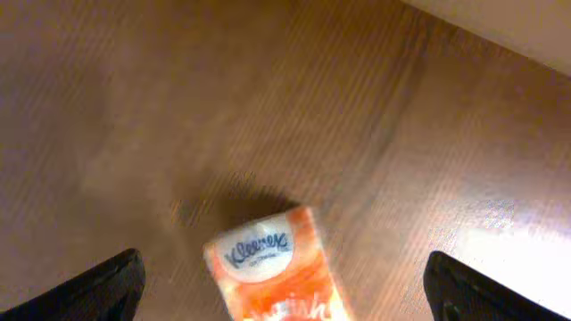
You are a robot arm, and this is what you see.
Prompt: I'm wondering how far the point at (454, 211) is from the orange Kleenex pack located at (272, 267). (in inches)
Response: 4.1 in

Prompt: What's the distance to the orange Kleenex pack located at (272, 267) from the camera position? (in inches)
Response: 6.1 in

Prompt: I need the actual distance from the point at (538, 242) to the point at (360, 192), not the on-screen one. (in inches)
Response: 3.9 in

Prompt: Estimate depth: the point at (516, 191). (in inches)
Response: 6.2 in

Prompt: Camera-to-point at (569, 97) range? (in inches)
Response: 6.3 in

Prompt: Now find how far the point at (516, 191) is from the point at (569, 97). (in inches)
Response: 2.4 in

